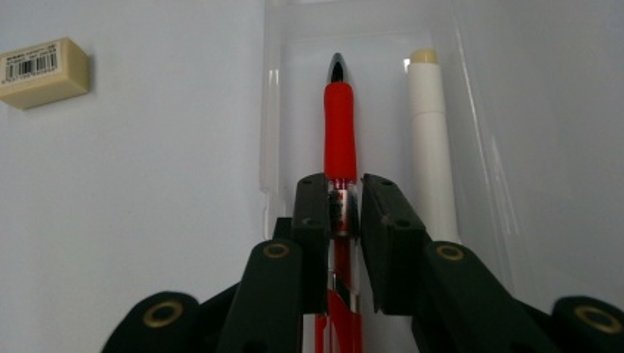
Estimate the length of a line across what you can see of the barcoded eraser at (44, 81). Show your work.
Actual size ~ 2.4 cm
Endpoints: (36, 46), (50, 102)
Apparent size = sqrt((50 - 36)**2 + (102 - 46)**2) = 58 px
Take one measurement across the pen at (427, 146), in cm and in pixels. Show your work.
Actual size ~ 1.1 cm
Endpoints: (414, 148), (448, 144)
Apparent size = sqrt((448 - 414)**2 + (148 - 144)**2) = 34 px
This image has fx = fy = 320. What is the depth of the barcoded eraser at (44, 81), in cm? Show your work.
Depth = focal length * actual size / apparent size = 320 * 2.4 / 58 = 13.2 cm
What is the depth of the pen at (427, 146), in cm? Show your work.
Depth = focal length * actual size / apparent size = 320 * 1.1 / 34 = 10.4 cm
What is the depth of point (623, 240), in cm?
10.6
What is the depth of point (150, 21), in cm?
15.6
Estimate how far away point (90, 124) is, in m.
0.140
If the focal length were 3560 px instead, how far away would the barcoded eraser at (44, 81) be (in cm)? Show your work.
Depth = focal length * actual size / apparent size = 3560 * 2.4 / 58 = 147.3 cm
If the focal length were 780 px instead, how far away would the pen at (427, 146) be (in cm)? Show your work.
Depth = focal length * actual size / apparent size = 780 * 1.1 / 34 = 25.2 cm
